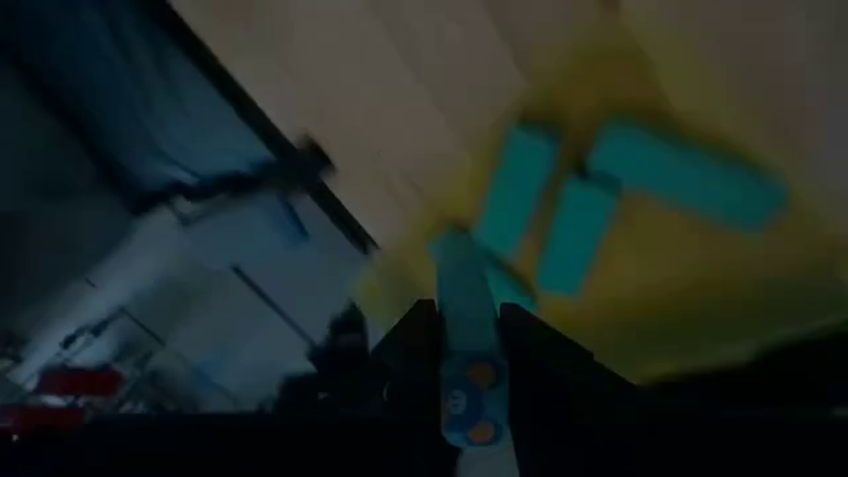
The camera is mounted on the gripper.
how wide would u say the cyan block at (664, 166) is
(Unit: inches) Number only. 1.0
